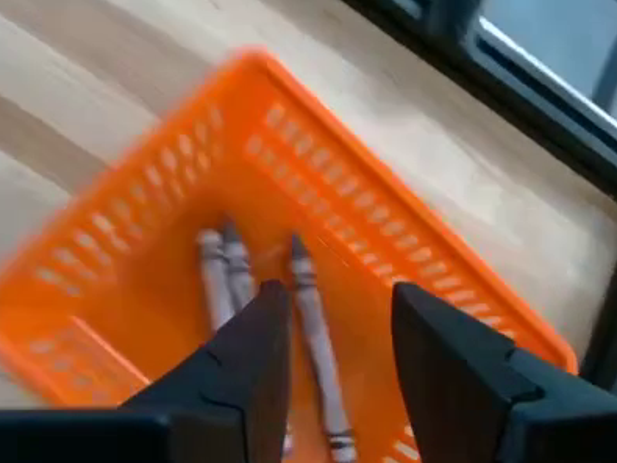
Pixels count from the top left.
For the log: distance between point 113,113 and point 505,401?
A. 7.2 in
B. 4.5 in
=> A. 7.2 in
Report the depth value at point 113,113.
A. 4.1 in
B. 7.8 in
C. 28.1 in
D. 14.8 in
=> B. 7.8 in
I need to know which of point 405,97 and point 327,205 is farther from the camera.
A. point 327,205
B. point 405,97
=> B. point 405,97
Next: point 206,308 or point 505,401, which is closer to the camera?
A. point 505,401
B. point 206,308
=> A. point 505,401
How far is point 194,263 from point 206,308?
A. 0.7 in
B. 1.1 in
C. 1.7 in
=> A. 0.7 in
